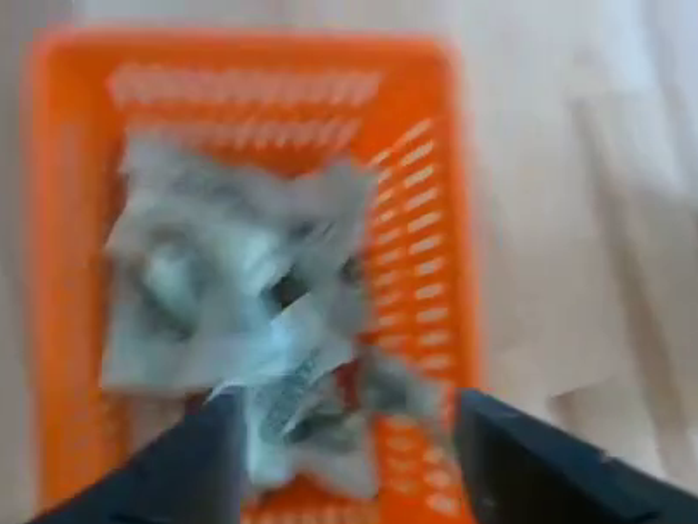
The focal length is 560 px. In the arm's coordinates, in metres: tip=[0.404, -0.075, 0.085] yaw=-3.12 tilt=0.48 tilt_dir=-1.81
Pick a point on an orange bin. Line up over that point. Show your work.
Orange bin: pixel (63, 258)
Spot straight below the gripper: (304, 394)
Offset right in the picture ≈ -0.067 m
Offset up in the picture ≈ 0.036 m
Picture right, in the arm's axes = (cos(yaw), sin(yaw)) = (cos(-3.12), sin(-3.12)) = (-1.000, -0.022)
Picture up, in the arm's axes = (-sin(yaw), cos(yaw)) = (0.022, -1.000)
Move = offset right × picture right + offset up × picture up = -0.067 × (-1.000, -0.022) + 0.036 × (0.022, -1.000) = (0.068, -0.035) m
New position = tip + move = (0.404, -0.075) + (0.068, -0.035) = (0.472, -0.110) m
Length of the move = √(0.068² + (-0.035)²) = 0.076 m
Lined up to begin with (within 0.02 m)? 0.076 ≥ 0.02, so no
